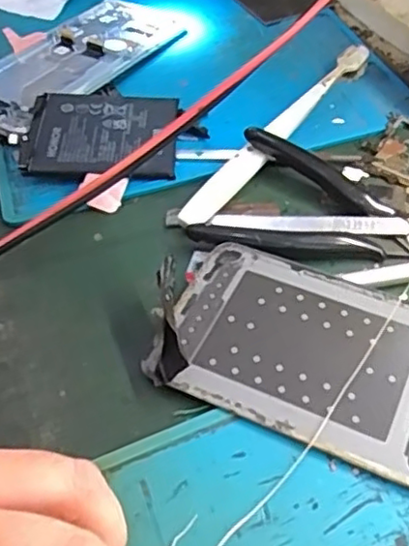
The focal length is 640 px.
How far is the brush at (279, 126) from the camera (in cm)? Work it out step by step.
Edges: (182, 226), (365, 46)
True size across the view ≈ 14.7 cm
Size in pixels = sqrt((365 - 182)^2 + (226 - 46)^2) = 257 px
Distance = focal length * true size / size in pixels = 640 * 14.7 / 257 = 36.6 cm
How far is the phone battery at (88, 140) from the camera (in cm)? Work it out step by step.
Edges: (20, 143), (175, 147)
True size across the view ≈ 8.6 cm
Size in pixels = sqrt((175 - 20)^2 + (147 - 143)^2) = 155 px
Distance = focal length * true size / size in pixels = 640 * 8.6 / 155 = 35.5 cm
